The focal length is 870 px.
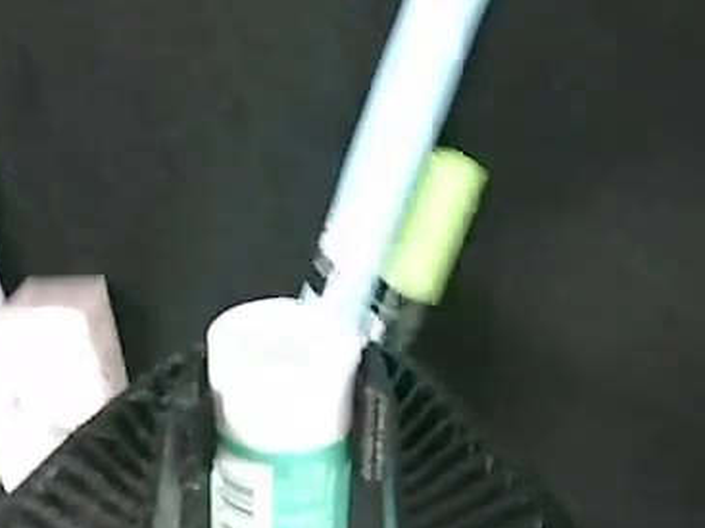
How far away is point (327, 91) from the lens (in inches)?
5.84

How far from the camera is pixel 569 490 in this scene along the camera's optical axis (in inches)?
7.31

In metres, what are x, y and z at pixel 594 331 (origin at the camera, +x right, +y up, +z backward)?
(0.046, -0.013, -0.167)

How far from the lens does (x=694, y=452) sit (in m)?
0.179

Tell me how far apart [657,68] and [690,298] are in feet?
0.147

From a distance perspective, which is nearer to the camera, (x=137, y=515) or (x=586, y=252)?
(x=137, y=515)

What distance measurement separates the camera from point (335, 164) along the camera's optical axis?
15.4 cm

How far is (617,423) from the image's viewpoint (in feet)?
0.582

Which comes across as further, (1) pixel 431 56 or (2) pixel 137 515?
(1) pixel 431 56

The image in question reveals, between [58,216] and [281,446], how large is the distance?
6.8 centimetres

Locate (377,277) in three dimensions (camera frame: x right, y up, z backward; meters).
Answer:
(0.004, -0.002, -0.155)

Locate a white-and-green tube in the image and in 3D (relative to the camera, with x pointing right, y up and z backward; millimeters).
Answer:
(281, 525), at (-11, -39, -130)

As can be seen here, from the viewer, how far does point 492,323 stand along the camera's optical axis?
16.8 cm

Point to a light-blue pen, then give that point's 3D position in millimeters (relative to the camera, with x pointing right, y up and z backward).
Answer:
(429,45), at (12, 34, -135)

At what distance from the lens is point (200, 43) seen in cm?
14.5

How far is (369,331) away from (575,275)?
3.9cm

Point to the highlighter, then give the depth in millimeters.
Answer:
(429, 221), 151 millimeters

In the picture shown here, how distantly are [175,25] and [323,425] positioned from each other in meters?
0.070

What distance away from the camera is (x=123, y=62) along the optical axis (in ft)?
0.484

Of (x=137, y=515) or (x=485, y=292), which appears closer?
(x=137, y=515)
